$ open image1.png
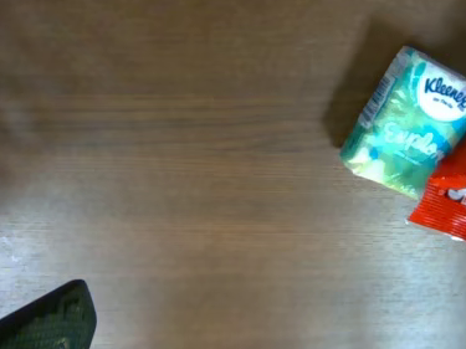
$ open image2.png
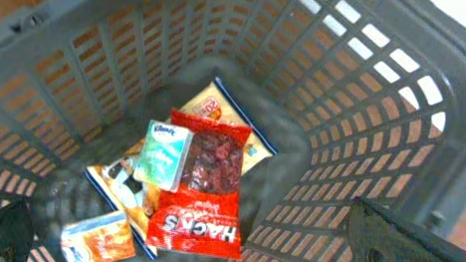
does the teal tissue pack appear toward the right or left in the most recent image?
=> left
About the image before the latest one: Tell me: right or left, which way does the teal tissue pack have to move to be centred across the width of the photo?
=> left
